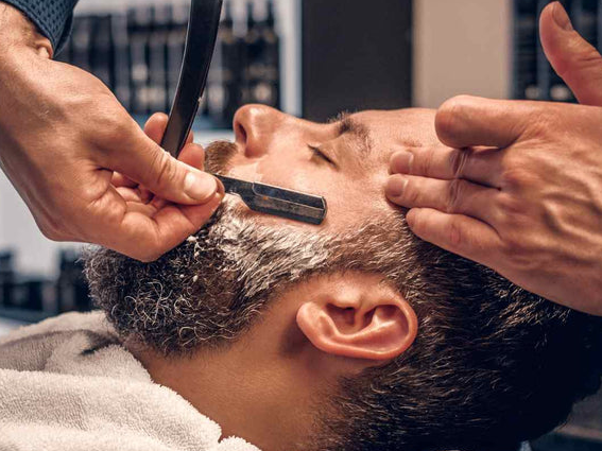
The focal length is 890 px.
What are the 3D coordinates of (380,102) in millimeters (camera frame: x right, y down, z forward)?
(218, -341, 2522)

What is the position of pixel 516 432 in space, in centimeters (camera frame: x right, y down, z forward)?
(29, 28, 125)

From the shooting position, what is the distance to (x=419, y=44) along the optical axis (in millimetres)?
2748

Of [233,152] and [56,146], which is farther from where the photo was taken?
[233,152]

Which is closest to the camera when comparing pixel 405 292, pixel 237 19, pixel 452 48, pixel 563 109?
pixel 563 109

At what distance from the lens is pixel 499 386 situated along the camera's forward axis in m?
1.22

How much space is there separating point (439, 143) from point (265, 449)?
1.60 feet

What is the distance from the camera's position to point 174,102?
4.02 ft

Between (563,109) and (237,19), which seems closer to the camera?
(563,109)

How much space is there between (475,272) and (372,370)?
187 millimetres

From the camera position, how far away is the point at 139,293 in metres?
1.27

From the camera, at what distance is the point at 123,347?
129 centimetres

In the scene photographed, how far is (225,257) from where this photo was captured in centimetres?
123

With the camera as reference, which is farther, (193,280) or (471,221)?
(193,280)

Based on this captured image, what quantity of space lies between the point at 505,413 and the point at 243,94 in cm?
162

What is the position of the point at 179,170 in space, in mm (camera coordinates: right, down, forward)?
(-156, -71, 1147)

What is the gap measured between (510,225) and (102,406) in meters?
0.54

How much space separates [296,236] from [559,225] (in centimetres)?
37

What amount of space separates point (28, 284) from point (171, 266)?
193cm

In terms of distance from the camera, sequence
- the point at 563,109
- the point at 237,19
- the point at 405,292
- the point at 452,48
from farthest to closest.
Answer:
the point at 237,19 → the point at 452,48 → the point at 405,292 → the point at 563,109

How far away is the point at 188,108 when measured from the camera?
3.98 ft

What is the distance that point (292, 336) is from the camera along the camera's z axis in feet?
3.95

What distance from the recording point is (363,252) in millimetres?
1201
